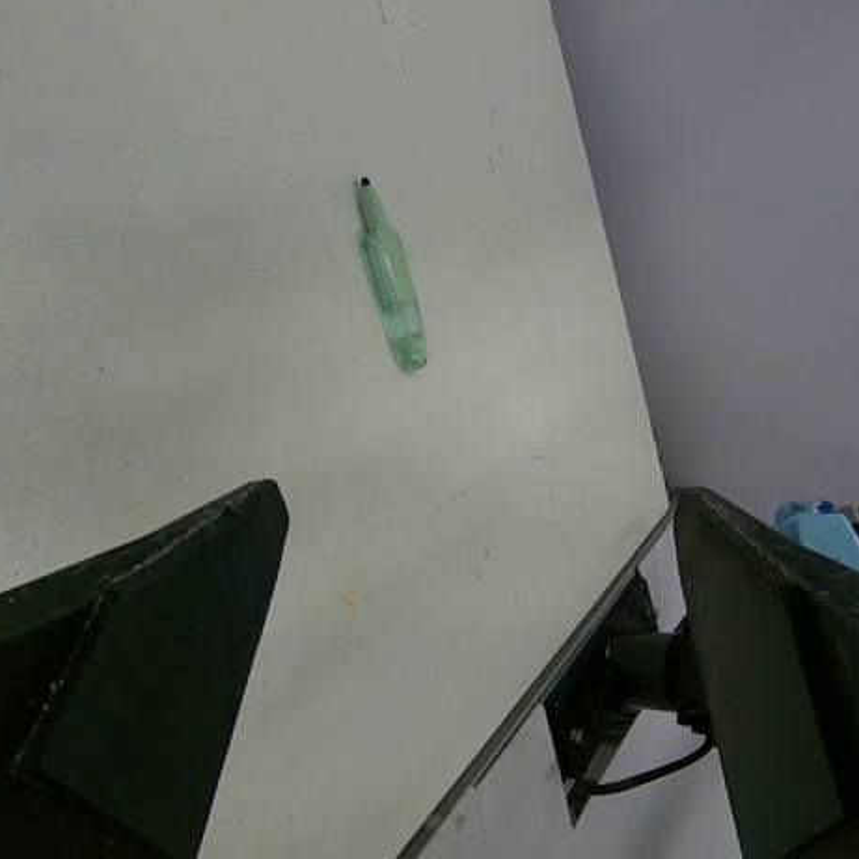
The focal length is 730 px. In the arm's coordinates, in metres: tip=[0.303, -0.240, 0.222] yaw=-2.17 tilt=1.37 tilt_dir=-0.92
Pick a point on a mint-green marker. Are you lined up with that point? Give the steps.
Mint-green marker: pixel (386, 258)
Going straight down, the gripper lands at: (2, 560)
Error right in the picture ≈ 0.160 m
Error up in the picture ≈ 0.191 m
Picture right, in the arm's axes = (cos(yaw), sin(yaw)) = (cos(-2.17), sin(-2.17)) = (-0.564, -0.826)
Picture up, in the arm's axes = (-sin(yaw), cos(yaw)) = (0.826, -0.564)
Move = error right × picture right + error up × picture up = 0.160 × (-0.564, -0.826) + 0.191 × (0.826, -0.564) = (0.068, -0.240) m
New position = tip + move = (0.303, -0.240) + (0.068, -0.240) = (0.371, -0.480) m
Length of the move = √(0.068² + (-0.240)²) = 0.249 m
Lined up (within 0.02 m)? 0.249 ≥ 0.02, so no
